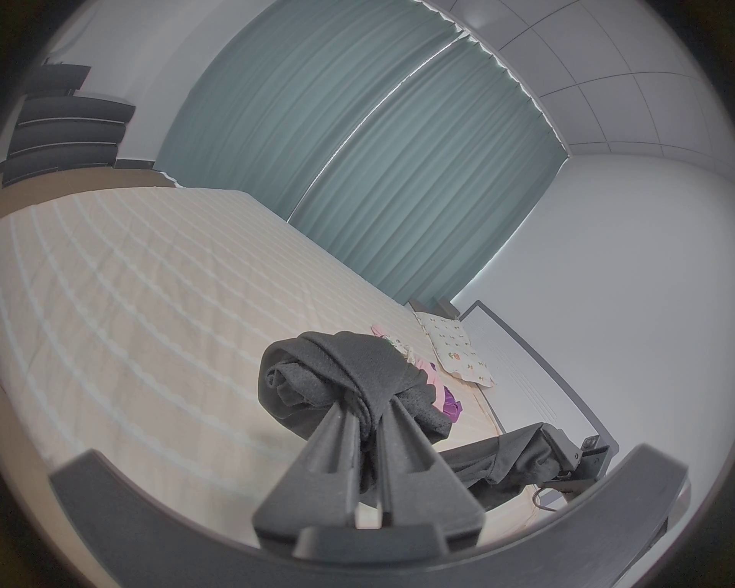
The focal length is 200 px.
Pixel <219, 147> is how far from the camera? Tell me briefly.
The depth is 4.1 feet.

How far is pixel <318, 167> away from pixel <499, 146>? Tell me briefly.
It's about 5.4 feet.

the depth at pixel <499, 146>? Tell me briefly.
I'd say 4.4 feet.

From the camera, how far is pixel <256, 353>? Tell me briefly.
It's about 1.2 feet away.

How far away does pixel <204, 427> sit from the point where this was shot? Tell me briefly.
0.7 feet.

